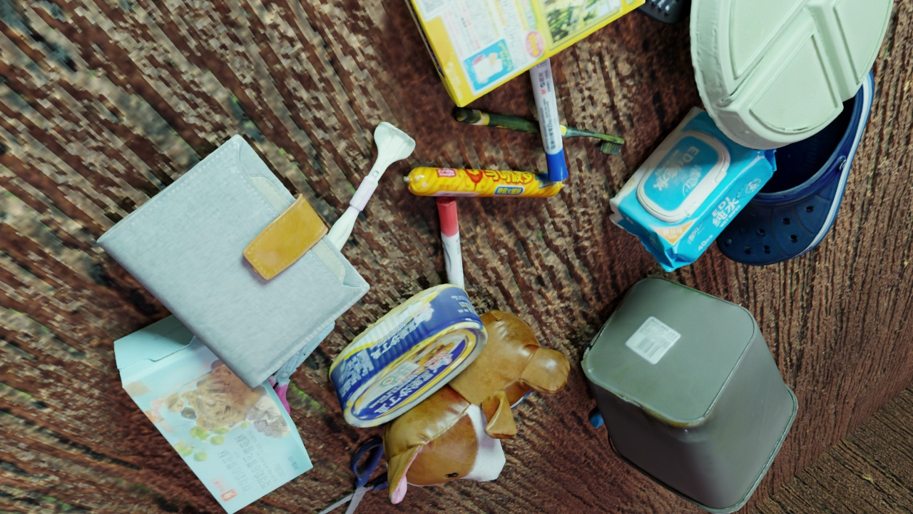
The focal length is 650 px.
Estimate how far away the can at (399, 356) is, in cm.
57.0
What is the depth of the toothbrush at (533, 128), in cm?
52.2
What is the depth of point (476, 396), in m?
0.558
